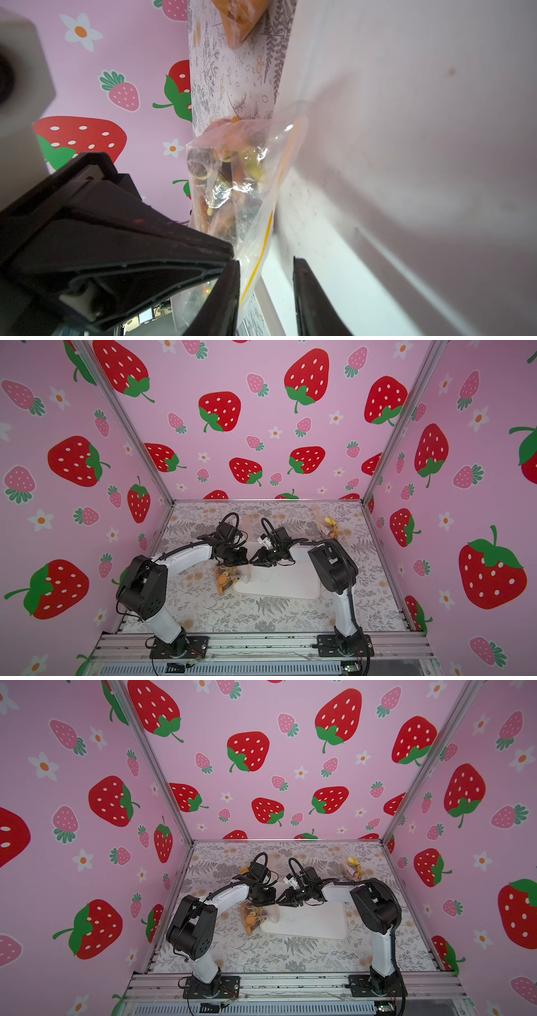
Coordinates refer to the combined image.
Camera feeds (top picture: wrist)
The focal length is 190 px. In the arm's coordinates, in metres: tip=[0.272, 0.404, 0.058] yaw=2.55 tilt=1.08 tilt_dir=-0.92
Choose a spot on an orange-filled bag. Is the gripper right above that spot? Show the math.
Orange-filled bag: pixel (241, 20)
Going straight down, the gripper lands at: (326, 247)
Offset right in the picture ≈ -0.074 m
Offset up in the picture ≈ 0.142 m
Picture right, in the arm's axes = (cos(yaw), sin(yaw)) = (cos(2.55), sin(2.55)) = (-0.830, 0.558)
Picture up, in the arm's axes = (-sin(yaw), cos(yaw)) = (-0.558, -0.830)
Move = offset right × picture right + offset up × picture up = -0.074 × (-0.830, 0.558) + 0.142 × (-0.558, -0.830) = (-0.018, -0.159) m
Target = tip + move = (0.272, 0.404) + (-0.018, -0.159) = (0.254, 0.245) m
Length of the move = √((-0.018)² + (-0.159)²) = 0.160 m
Lined up (within 0.02 m)? 0.160 ≥ 0.02, so no
